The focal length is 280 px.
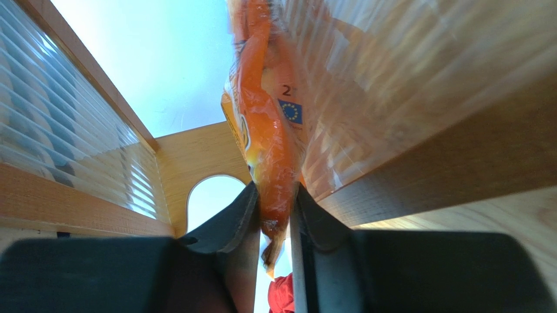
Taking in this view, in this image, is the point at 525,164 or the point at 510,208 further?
the point at 510,208

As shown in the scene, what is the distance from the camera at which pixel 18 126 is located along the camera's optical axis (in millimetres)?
122

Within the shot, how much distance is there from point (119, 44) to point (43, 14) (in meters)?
0.308

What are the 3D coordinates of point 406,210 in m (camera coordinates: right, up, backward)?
(0.046, -0.019, -0.097)

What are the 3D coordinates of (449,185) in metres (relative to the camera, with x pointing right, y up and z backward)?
(0.047, -0.008, -0.076)

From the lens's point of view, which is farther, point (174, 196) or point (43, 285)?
point (174, 196)

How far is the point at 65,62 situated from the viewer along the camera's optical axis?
0.628 ft

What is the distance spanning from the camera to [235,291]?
0.227 feet

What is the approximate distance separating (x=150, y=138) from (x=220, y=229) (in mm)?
337

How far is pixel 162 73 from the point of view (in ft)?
1.516

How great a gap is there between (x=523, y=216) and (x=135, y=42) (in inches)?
20.56

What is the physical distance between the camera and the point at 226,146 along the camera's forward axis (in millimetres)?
409

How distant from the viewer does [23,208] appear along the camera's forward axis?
105 millimetres

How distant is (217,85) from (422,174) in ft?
1.423

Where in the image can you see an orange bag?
(265, 144)

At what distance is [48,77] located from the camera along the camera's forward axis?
0.535ft

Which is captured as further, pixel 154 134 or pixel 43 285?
pixel 154 134

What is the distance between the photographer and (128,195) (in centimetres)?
24.2
